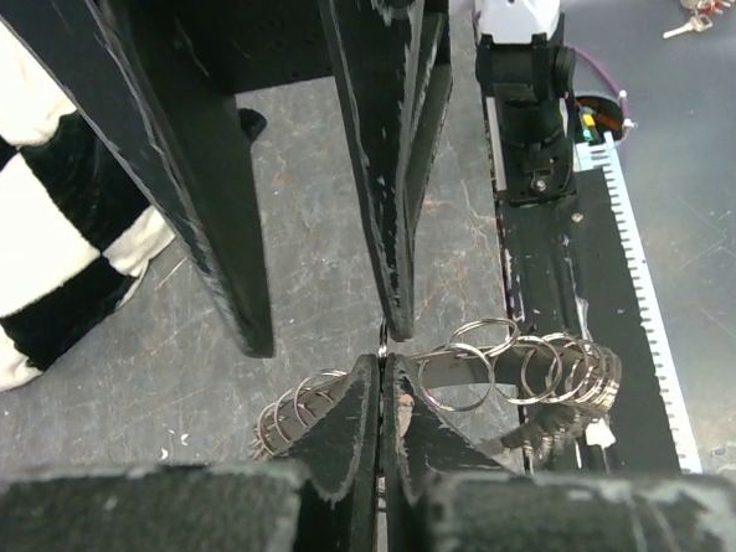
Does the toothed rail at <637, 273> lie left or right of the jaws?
right
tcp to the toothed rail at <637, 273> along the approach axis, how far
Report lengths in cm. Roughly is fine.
25
